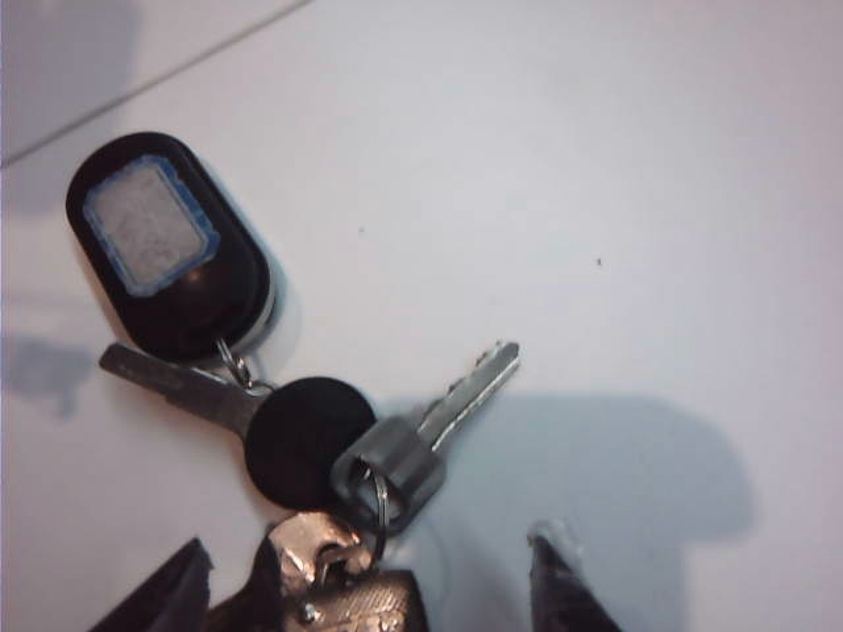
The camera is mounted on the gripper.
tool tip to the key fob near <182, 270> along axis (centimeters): 6
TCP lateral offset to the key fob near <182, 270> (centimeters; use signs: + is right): -5
